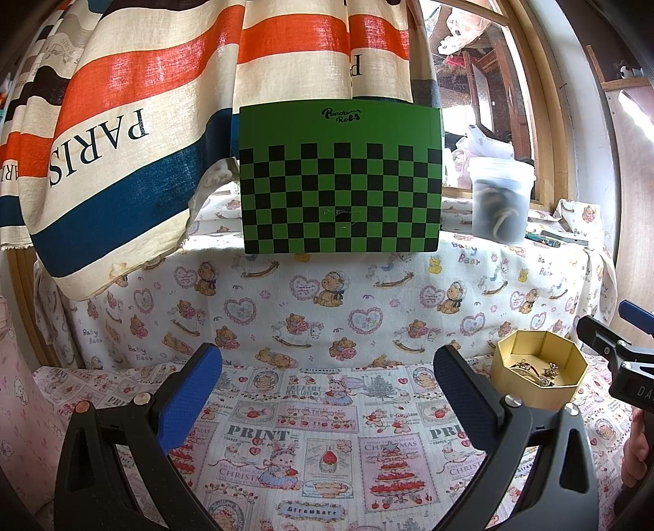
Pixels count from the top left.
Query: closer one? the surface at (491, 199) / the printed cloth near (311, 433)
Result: printed cloth near (311, 433)
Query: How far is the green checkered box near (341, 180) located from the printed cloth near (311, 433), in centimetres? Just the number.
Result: 21.0
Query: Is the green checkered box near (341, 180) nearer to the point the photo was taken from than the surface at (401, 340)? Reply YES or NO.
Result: YES
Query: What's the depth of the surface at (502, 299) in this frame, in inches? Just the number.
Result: 9.8
